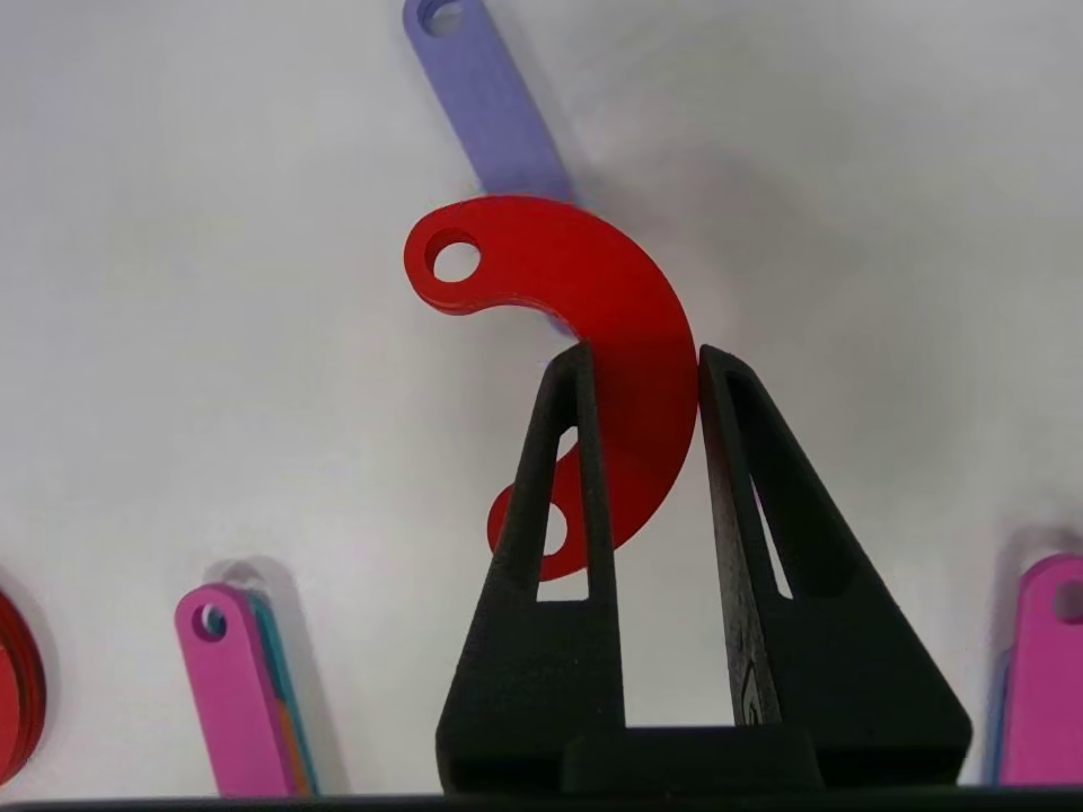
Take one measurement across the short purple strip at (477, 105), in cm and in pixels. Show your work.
True size ≈ 1.9 cm
Opposite edges: (448, 120), (525, 83)
Size in pixels = √((525 - 448)² + (120 - 83)²) = 85 px
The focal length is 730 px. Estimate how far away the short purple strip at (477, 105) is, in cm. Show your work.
Depth = focal length · true size / size in pixels = 730 · 1.9 / 85 = 16.3 cm
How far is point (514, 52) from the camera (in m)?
0.166
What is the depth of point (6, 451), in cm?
19.5
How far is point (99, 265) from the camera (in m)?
0.187
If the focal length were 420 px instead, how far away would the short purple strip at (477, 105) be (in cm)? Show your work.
Depth = focal length · true size / size in pixels = 420 · 1.9 / 85 = 9.4 cm
